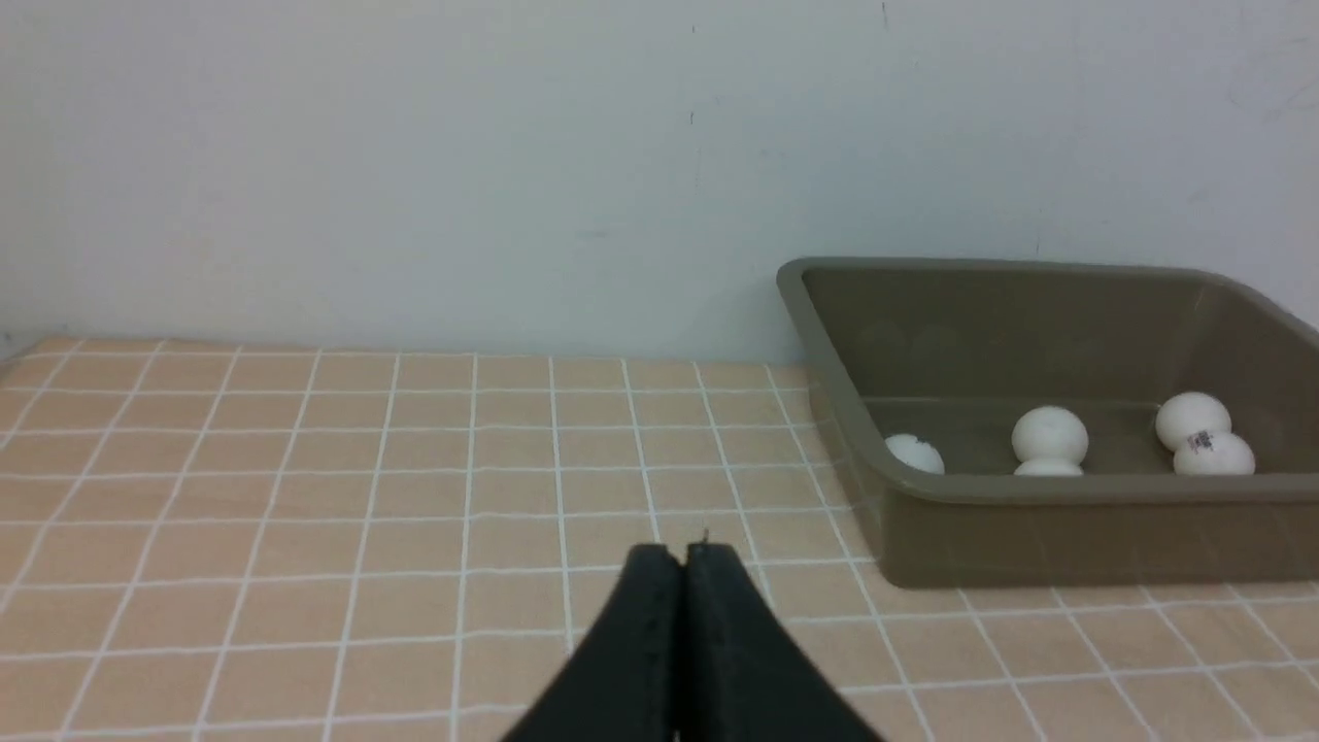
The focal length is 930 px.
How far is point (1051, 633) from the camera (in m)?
0.429
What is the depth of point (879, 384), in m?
0.585
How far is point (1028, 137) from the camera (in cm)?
55.3
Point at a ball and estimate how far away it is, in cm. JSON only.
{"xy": [1051, 436], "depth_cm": 50.7}
